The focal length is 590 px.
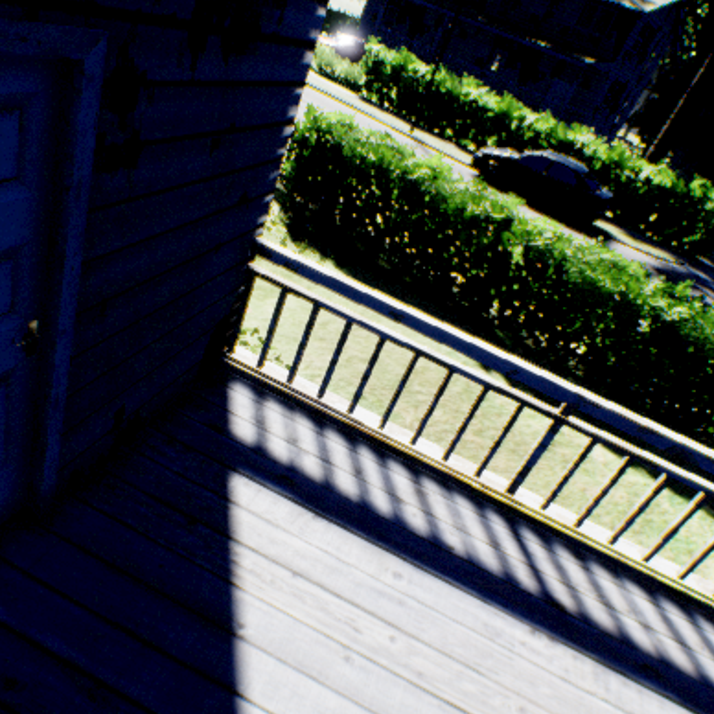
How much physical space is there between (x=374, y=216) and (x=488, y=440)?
5.01 meters

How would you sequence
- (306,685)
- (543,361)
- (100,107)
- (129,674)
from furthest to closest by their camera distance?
(543,361) > (306,685) > (129,674) > (100,107)

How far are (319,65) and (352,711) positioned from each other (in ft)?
103

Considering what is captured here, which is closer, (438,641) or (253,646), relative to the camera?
(253,646)

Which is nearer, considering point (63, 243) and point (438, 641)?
point (63, 243)

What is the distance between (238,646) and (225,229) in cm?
232

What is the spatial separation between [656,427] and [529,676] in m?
1.74

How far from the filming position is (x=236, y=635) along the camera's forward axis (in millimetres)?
2765

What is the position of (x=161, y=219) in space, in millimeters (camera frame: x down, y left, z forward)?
(-645, 936, 2792)

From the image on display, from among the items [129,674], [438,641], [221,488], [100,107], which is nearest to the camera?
[100,107]

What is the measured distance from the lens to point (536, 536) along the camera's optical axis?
4.24m

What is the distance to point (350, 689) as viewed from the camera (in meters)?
2.75

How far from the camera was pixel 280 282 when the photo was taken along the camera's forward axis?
4164 millimetres

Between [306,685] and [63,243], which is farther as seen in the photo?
[306,685]

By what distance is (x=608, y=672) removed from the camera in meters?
3.42

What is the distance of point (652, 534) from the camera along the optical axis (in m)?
6.52

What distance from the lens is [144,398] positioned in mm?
3528

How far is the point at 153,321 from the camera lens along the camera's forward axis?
3187 mm

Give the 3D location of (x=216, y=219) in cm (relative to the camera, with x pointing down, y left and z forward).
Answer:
(-78, 81, 338)

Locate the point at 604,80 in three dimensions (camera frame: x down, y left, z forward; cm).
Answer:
(-1794, -1604, 4004)

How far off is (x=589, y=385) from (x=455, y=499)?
5.46 metres

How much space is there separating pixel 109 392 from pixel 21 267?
1046 mm

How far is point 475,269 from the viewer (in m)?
9.69
